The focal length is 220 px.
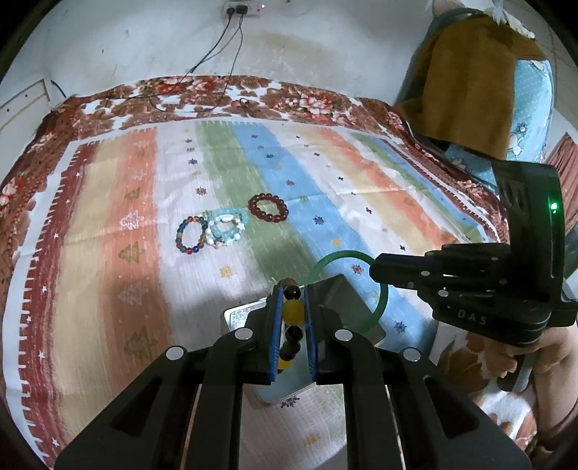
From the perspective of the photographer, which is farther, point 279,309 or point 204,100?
point 204,100

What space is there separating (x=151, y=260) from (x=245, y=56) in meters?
1.027

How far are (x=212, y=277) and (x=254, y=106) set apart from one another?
77.6 centimetres

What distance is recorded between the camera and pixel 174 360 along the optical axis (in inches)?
2.27

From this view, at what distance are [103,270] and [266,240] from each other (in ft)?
0.836

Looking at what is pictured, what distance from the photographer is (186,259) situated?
0.280 m

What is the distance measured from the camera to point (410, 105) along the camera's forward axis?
1.145 metres

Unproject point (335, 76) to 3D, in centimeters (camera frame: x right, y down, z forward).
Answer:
(24.4, -93.0, 100.3)

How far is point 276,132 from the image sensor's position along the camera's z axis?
0.651 meters

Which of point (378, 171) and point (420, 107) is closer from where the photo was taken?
point (378, 171)

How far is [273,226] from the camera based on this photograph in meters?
0.369

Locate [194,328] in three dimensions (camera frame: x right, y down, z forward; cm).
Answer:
(-11.1, 10.1, 22.0)

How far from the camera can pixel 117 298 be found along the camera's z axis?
0.206m

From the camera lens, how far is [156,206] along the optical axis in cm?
32.5

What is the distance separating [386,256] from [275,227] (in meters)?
0.223

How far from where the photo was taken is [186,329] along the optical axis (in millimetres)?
215

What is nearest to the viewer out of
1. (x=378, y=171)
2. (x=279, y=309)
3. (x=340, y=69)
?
(x=279, y=309)
